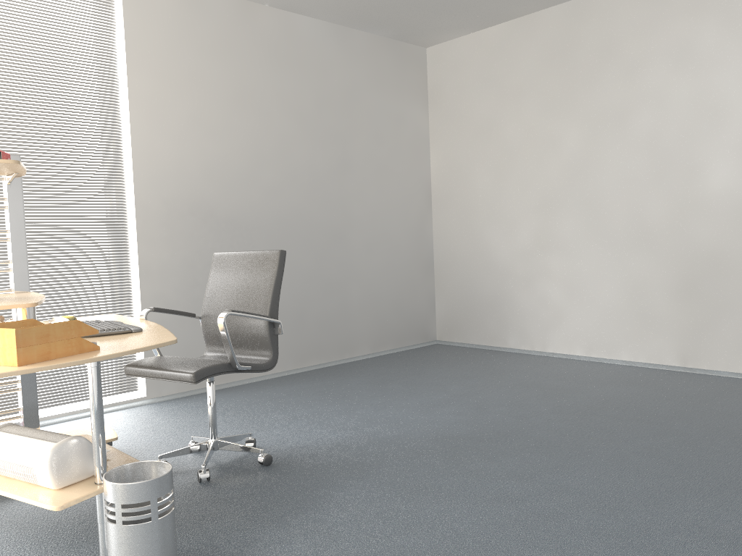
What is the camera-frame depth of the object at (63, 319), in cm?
321.0
